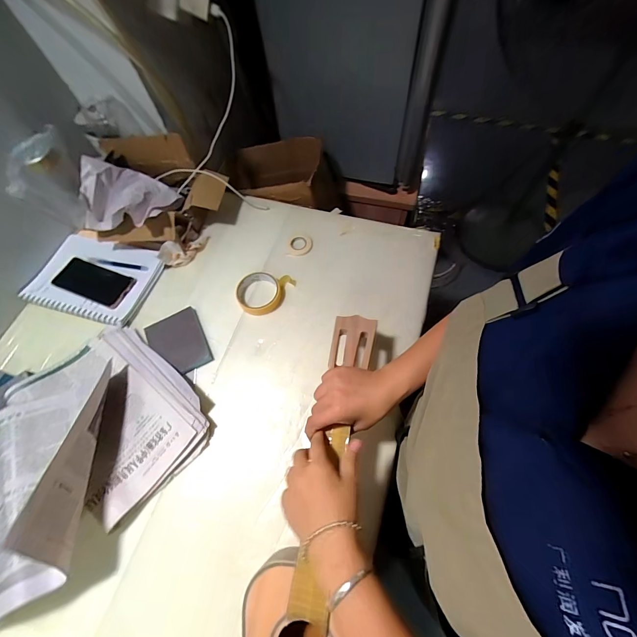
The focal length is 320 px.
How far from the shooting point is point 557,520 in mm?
156

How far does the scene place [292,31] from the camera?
56.7 centimetres

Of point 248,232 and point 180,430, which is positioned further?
point 248,232

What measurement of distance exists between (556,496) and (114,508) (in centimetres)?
55.0

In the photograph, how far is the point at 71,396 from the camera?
532 mm

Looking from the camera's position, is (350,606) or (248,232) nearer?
(350,606)

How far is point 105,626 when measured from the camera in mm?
429

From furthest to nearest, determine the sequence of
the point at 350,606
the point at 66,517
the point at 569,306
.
the point at 66,517
the point at 350,606
the point at 569,306

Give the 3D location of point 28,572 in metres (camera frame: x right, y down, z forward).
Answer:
(-0.360, 0.316, 0.395)

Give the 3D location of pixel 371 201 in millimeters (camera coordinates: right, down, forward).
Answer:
(150, -331, 900)

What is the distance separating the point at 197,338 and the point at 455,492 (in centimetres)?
50.2

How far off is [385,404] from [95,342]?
54.2 cm

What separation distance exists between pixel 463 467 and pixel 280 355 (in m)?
0.41

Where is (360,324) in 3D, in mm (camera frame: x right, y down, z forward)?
(68, 9, 507)

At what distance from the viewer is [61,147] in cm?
60.1

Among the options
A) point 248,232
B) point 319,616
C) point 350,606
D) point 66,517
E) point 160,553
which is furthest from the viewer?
point 248,232

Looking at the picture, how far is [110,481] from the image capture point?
1.582ft

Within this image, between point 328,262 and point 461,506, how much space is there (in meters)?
0.51

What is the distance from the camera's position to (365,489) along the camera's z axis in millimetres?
477

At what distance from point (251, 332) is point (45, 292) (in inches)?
16.98

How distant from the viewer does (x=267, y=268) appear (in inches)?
25.44

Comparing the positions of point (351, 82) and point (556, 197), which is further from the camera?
point (556, 197)

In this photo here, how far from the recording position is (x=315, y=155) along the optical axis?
808 millimetres
